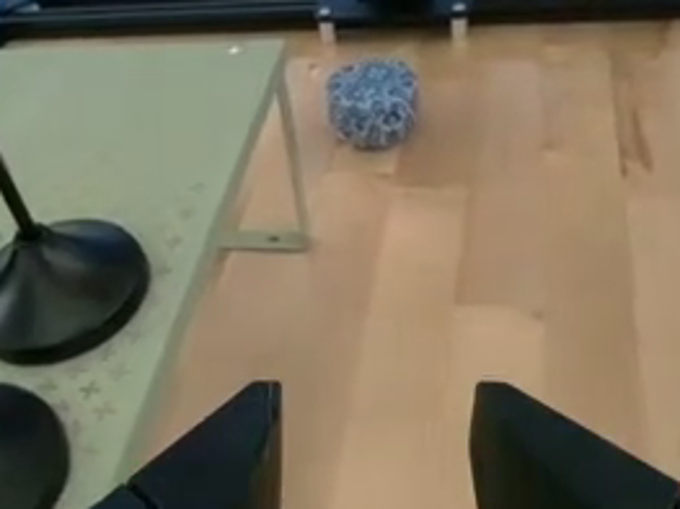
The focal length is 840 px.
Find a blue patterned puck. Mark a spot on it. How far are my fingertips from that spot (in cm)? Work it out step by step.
Where the fingertips would meet: pixel (374, 417), depth ≈ 11.0 cm
Blue patterned puck: pixel (373, 83), depth ≈ 57.0 cm
Ahead = object depth - fingertip depth = 57.0 - 11.0 = 46.0 cm
Right of the fingertips ≈ 4.2 cm
Down from the fingertips ≈ -14.7 cm
Straight-line distance = √(ahead² + right² + down²) = √(46.0² + 4.2² + (-14.7)²) = 48.5 cm
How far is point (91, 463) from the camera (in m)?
0.260
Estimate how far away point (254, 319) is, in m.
0.487
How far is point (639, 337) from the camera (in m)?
0.437
